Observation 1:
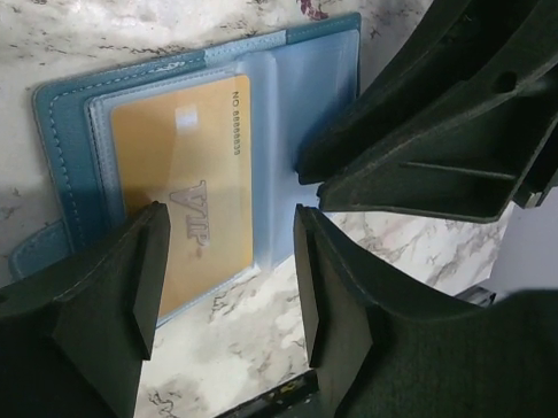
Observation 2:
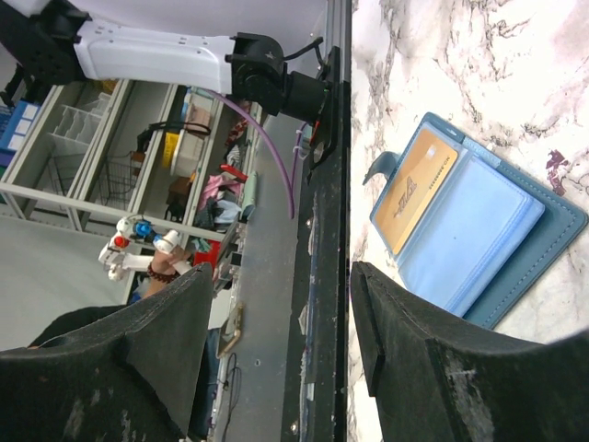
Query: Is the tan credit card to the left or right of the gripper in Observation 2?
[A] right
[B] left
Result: A
